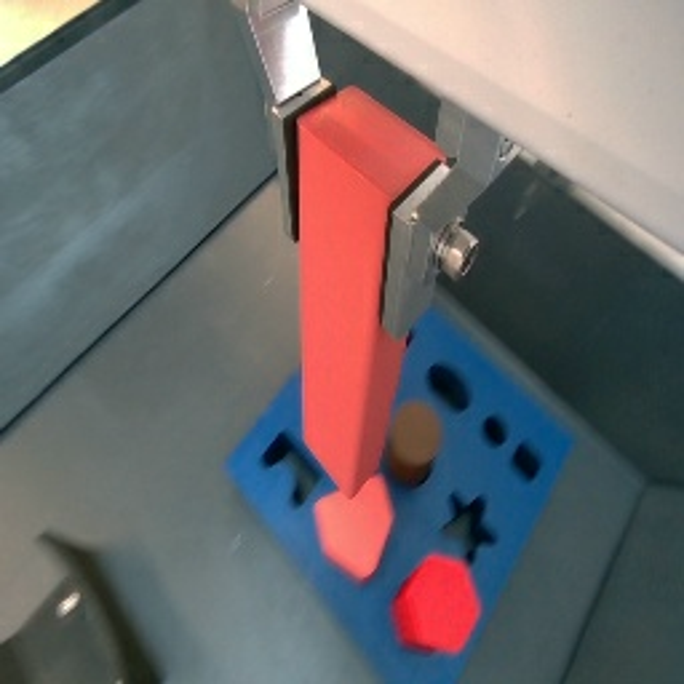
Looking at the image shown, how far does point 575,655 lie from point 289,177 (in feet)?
1.30

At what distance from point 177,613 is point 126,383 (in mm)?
195

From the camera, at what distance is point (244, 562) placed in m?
0.39

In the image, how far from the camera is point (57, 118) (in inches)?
17.63

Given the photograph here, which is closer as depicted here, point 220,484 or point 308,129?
point 308,129

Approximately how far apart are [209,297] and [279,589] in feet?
0.86

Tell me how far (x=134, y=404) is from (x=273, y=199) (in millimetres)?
260

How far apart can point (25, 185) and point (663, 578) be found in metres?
0.67

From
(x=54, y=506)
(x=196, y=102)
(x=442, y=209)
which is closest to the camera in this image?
(x=442, y=209)

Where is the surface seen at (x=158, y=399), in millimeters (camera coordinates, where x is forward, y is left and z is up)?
(456, 192, -48)

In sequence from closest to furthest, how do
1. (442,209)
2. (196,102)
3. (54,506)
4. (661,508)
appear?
1. (442,209)
2. (661,508)
3. (54,506)
4. (196,102)

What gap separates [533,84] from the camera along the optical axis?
0.07 m

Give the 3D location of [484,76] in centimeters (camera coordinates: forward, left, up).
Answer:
(7.4, -2.7, 3.5)

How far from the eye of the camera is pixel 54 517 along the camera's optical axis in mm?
412

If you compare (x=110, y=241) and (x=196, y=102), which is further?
(x=196, y=102)

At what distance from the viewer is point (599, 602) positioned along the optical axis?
0.37m

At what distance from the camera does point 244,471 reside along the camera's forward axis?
14.76 inches

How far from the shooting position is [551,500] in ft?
1.34

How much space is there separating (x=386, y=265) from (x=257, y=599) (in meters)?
0.33

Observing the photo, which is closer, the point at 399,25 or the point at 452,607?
the point at 399,25

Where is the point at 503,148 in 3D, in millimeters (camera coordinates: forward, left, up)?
(92, -38, 32)

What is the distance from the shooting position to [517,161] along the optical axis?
38.6cm

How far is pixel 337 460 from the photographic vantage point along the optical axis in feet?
0.74
